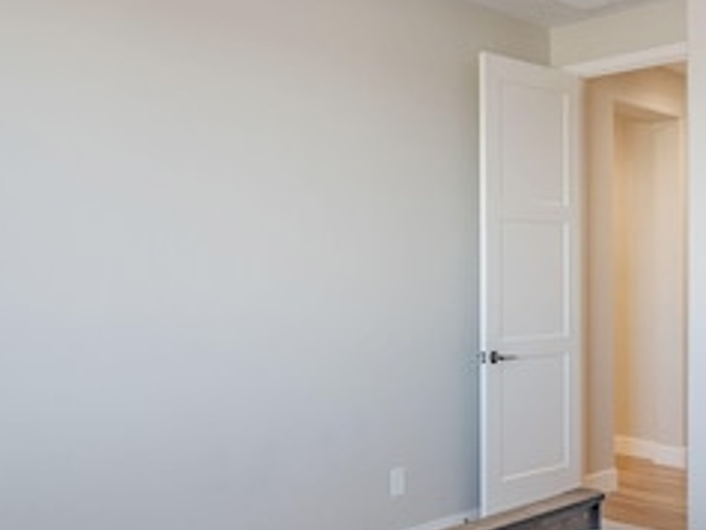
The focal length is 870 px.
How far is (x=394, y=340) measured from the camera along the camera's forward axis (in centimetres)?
370

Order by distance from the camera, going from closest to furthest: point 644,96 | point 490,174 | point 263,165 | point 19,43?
point 19,43
point 263,165
point 490,174
point 644,96

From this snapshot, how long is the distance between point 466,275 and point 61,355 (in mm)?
2030

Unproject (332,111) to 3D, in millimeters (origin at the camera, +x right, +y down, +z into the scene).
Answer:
(-94, -612, 3477)

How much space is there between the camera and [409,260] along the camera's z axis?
3.79 meters

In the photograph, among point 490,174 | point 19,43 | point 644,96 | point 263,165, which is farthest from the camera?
point 644,96

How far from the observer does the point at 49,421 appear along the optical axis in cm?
259

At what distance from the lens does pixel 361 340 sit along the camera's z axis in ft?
11.7

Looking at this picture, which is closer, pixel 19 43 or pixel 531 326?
pixel 19 43

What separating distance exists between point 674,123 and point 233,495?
13.6 ft

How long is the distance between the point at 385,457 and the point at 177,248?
1349 millimetres

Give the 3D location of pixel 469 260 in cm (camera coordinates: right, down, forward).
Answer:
(52, -2, 407)

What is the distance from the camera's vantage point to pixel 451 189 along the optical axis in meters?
3.99

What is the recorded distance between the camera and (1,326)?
8.17ft

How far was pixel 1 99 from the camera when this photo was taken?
8.21 feet

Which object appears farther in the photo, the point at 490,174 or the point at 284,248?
the point at 490,174

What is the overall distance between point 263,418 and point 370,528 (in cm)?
77

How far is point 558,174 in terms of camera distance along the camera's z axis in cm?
423

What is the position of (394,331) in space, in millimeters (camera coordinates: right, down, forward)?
(165, 285, 3707)

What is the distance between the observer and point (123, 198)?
278 cm

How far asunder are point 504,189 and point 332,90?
95 centimetres

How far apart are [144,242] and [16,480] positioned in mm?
844

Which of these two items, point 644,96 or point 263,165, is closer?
point 263,165
